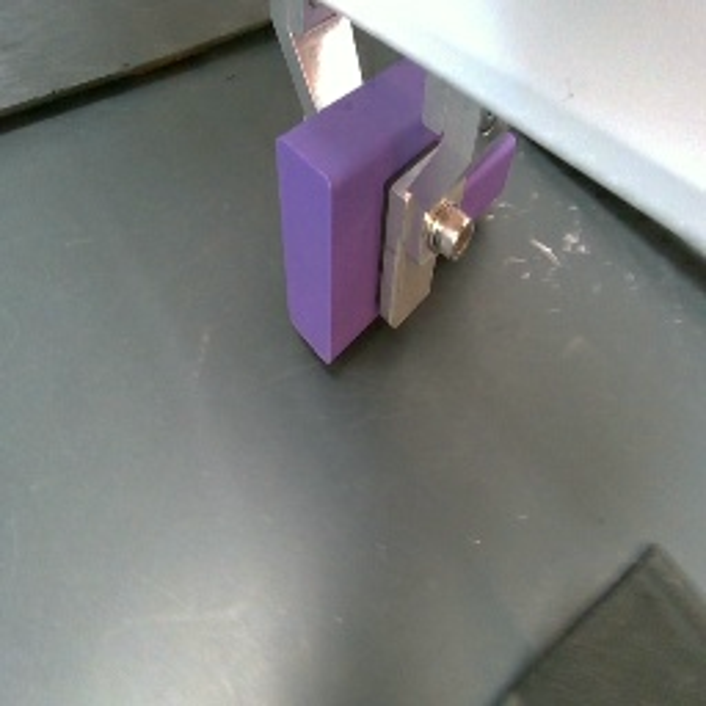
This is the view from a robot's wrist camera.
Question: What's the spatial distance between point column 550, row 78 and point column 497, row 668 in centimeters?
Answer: 10.1

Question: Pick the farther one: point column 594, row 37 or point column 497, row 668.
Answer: point column 497, row 668

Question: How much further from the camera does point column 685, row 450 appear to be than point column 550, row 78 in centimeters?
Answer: 7.5

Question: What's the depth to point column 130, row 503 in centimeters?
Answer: 12.3

